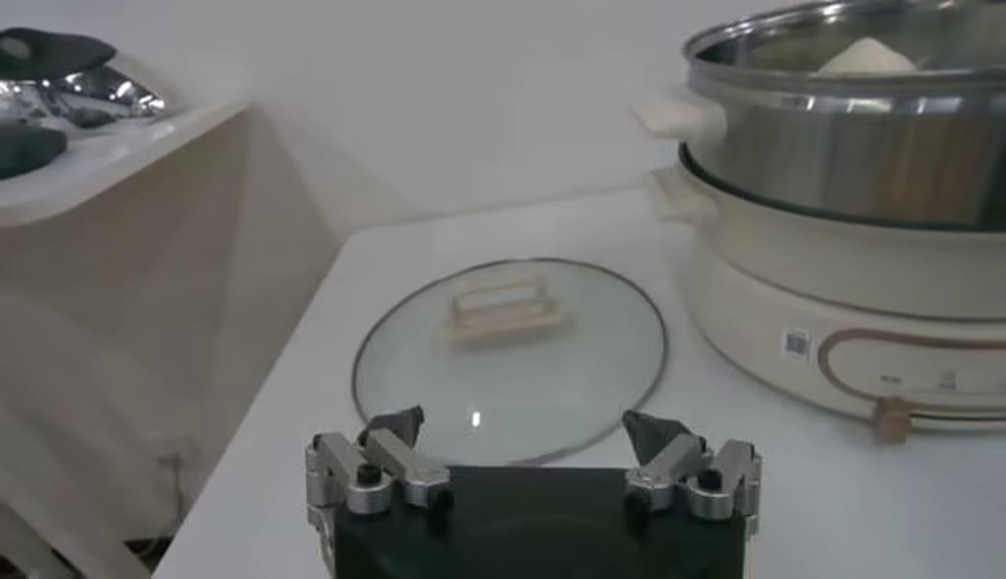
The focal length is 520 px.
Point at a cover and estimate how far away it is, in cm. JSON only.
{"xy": [511, 361], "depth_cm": 44.6}
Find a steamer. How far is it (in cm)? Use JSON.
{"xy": [857, 238], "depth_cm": 27.3}
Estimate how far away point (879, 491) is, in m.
0.298
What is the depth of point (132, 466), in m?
1.054
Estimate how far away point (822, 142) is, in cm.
26.1
